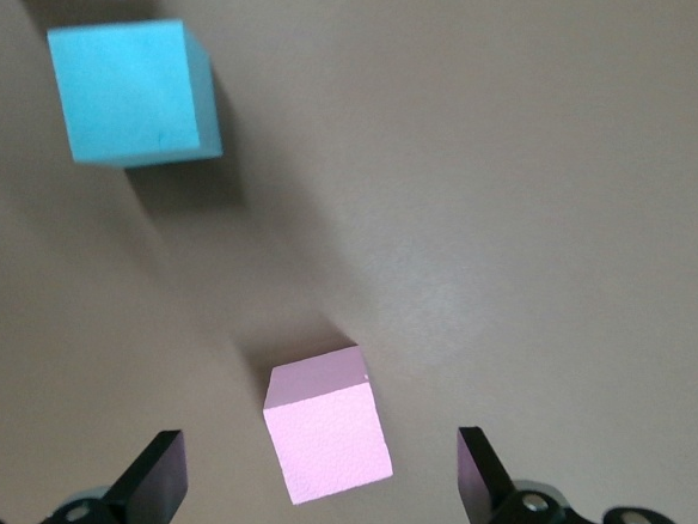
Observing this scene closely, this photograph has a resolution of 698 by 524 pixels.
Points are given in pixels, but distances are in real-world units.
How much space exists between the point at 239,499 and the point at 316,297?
0.154 m

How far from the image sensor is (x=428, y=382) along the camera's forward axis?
12.54 inches

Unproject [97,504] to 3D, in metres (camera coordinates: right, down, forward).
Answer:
(-0.059, 0.056, 0.107)

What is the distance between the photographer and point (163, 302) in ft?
0.962

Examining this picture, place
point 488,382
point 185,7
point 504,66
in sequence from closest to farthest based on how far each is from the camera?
point 185,7 < point 504,66 < point 488,382

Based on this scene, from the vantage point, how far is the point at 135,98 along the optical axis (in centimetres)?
22.2

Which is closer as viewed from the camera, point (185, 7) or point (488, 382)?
point (185, 7)

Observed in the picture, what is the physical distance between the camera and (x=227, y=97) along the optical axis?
0.913 ft

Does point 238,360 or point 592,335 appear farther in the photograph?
point 592,335

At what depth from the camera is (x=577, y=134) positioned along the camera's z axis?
0.988ft

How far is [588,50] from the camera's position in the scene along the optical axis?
0.962 ft

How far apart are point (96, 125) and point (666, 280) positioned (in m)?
0.370

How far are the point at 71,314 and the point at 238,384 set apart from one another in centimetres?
11.3

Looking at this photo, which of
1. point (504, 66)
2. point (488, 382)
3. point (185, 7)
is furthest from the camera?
point (488, 382)

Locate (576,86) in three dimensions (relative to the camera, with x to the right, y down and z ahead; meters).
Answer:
(0.147, -0.113, 0.296)

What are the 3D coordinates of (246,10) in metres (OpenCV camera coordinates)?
(-0.060, -0.148, 0.272)

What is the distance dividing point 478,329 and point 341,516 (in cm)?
16.7

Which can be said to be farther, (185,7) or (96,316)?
(96,316)

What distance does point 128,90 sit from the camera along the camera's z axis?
22.1cm

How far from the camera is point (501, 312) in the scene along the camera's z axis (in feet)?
1.035

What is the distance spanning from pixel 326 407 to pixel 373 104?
18.1 centimetres

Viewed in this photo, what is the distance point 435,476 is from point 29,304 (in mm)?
295

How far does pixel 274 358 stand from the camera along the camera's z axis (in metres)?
0.306
